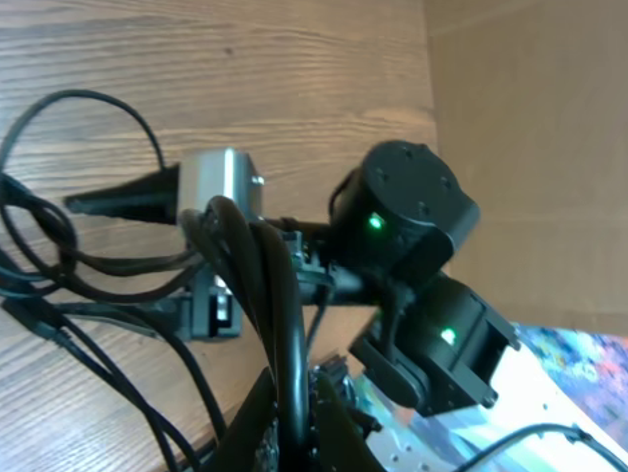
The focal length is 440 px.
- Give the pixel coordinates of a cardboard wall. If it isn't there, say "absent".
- column 567, row 154
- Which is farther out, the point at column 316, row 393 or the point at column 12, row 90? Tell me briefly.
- The point at column 12, row 90.
